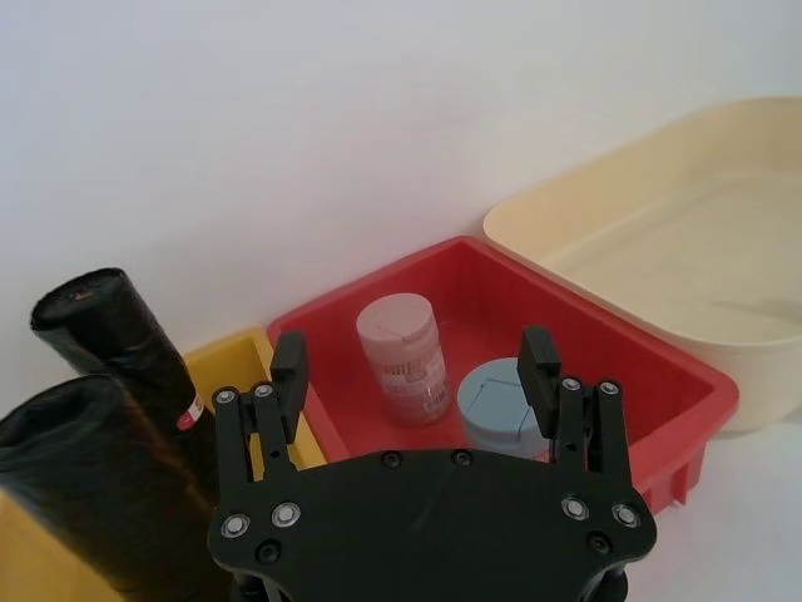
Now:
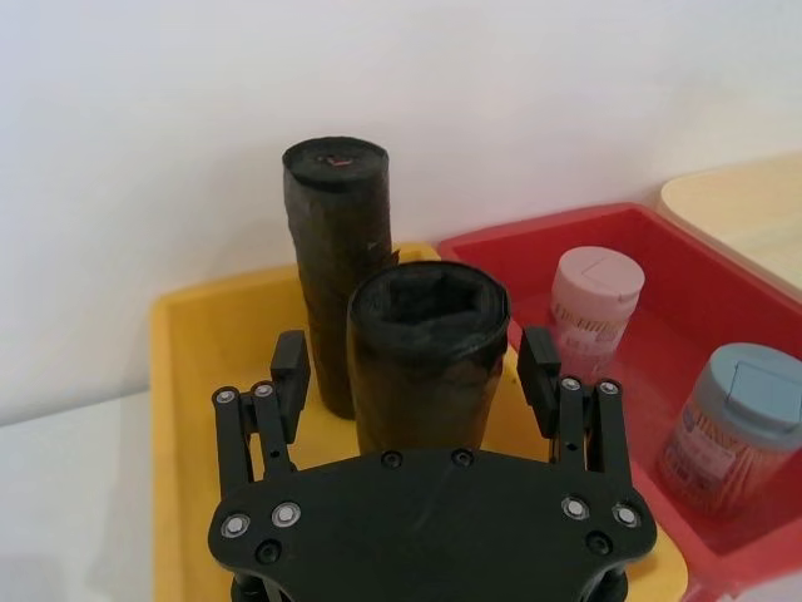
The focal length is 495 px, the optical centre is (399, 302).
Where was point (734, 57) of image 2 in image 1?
[504, 87]
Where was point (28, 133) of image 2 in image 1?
out of view
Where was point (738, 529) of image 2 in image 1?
hidden
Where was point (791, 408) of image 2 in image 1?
[518, 416]
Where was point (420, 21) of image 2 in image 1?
[157, 152]
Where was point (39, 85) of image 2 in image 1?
out of view
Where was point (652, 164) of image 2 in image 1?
[467, 197]
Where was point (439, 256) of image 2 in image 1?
[267, 337]
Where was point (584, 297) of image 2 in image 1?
[377, 347]
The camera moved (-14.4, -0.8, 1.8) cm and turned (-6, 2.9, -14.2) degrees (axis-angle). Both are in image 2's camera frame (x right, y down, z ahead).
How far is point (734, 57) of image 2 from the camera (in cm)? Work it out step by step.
In image 1: (504, 87)
Lens distortion: small
Corrected for the turn = (504, 87) rotated by (6, -2.9, 14.2) degrees = (541, 57)
Disparity in x = 541 − 734 = -193 px
Pixels from centre = 541 − 399 = 142 px
Depth = (focal length × move right − pixels from centre × move ahead) / disparity = (495 × (-14.4) − 142 × 1.8) / (-193) = (-7128 − 255.6) / (-193) = -7383.6 / (-193) = 38.3 cm
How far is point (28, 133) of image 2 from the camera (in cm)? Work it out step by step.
In image 1: out of view, so can't triangulate
Depth ≈ 23.1 cm
